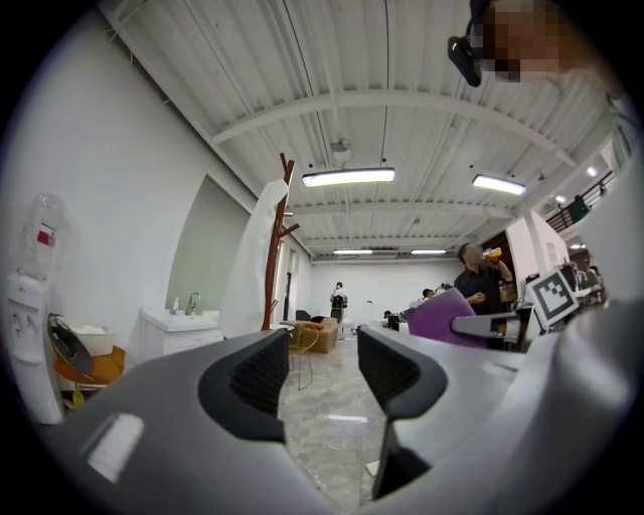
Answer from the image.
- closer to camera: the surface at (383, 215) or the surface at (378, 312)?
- the surface at (383, 215)
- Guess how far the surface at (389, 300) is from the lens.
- about 14.1 feet
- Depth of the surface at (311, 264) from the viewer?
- about 16.4 feet
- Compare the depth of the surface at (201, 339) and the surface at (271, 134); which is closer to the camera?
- the surface at (201, 339)
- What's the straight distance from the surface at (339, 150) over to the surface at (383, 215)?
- about 6.7 feet
